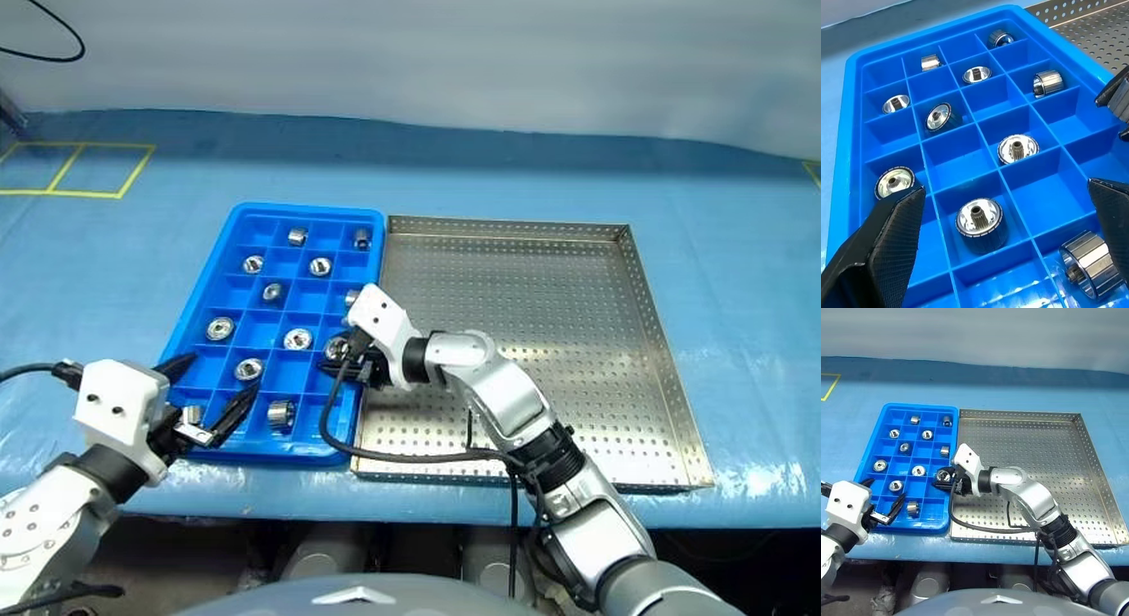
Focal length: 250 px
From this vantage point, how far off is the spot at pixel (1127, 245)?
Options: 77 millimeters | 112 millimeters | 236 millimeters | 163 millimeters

77 millimeters

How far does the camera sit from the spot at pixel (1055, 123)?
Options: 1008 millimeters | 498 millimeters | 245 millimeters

245 millimeters

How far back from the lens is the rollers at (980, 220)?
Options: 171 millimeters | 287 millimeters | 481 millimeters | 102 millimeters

171 millimeters

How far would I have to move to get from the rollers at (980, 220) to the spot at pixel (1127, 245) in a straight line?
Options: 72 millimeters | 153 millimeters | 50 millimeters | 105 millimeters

105 millimeters

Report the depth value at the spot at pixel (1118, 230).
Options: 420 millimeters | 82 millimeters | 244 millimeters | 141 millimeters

82 millimeters

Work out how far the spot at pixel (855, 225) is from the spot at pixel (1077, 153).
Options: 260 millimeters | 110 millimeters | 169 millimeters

169 millimeters

